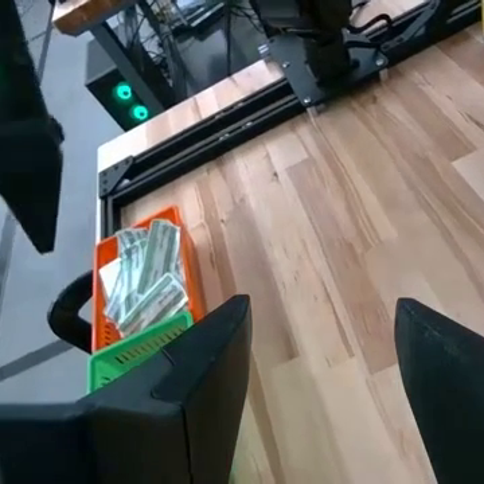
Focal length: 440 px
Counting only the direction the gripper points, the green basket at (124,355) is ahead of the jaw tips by 260 millimetres.
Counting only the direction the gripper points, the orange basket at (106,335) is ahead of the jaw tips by 285 millimetres.
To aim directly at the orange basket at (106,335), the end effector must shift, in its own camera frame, down.
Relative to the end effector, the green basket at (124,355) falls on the left.
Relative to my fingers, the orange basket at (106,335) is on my left.
